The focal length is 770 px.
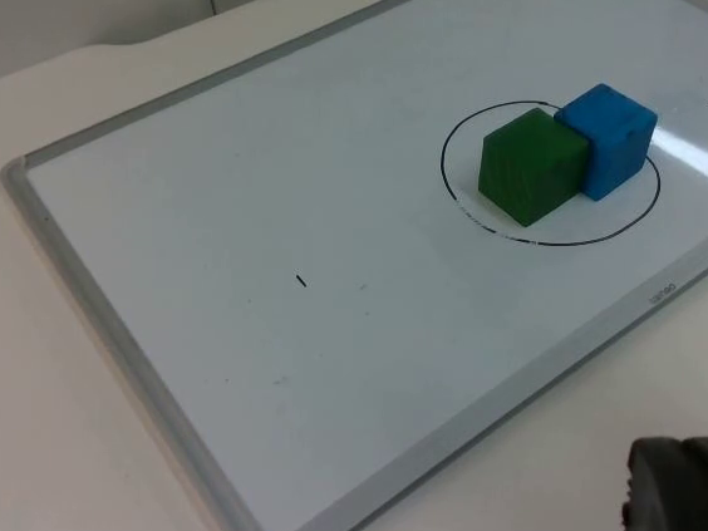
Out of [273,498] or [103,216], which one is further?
[103,216]

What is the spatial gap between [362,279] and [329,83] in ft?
0.72

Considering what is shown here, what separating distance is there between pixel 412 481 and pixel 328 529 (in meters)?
0.05

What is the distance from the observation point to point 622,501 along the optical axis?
394 mm

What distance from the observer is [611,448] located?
0.41 m

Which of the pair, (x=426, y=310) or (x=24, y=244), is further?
(x=24, y=244)

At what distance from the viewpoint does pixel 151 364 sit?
0.47 metres

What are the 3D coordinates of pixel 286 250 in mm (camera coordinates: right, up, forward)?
(-46, 10, 524)

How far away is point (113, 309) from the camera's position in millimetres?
500

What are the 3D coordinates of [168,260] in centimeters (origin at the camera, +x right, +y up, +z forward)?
(-12.5, 0.3, 52.5)

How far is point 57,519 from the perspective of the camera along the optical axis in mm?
405

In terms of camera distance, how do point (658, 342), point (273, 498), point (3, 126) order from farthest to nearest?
point (3, 126), point (658, 342), point (273, 498)

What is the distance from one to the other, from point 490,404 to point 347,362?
8.8cm

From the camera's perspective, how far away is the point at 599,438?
41.8 cm

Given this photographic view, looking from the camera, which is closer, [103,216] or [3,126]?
[103,216]

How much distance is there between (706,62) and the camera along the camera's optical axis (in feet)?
2.10

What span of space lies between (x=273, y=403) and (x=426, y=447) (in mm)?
92

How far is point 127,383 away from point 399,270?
18.3 cm

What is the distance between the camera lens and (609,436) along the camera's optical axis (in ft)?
1.38

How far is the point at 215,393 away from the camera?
45.1 centimetres

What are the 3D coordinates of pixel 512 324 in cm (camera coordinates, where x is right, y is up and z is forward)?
(9.8, -3.6, 47.0)

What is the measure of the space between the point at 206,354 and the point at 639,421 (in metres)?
0.25

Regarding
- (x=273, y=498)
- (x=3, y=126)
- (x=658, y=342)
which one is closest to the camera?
(x=273, y=498)
